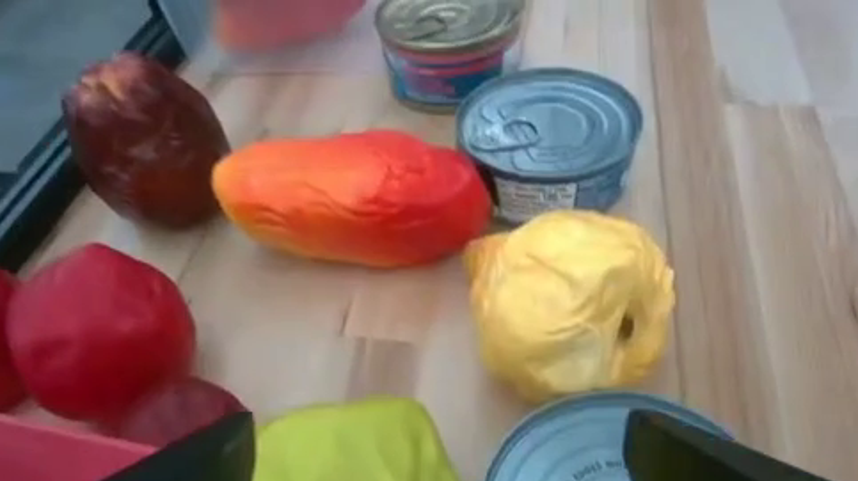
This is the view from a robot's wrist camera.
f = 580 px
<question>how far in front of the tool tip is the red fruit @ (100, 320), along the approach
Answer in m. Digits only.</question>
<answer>0.095</answer>
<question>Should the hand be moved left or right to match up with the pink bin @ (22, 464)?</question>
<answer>left</answer>
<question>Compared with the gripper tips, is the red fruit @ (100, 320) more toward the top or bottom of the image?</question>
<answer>top</answer>
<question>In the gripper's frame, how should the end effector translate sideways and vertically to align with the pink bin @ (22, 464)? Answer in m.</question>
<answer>0.136 left, then 0.053 down</answer>
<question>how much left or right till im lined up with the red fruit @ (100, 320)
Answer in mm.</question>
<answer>116 left</answer>
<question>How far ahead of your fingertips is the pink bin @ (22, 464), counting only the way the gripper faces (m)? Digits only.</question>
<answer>0.066</answer>
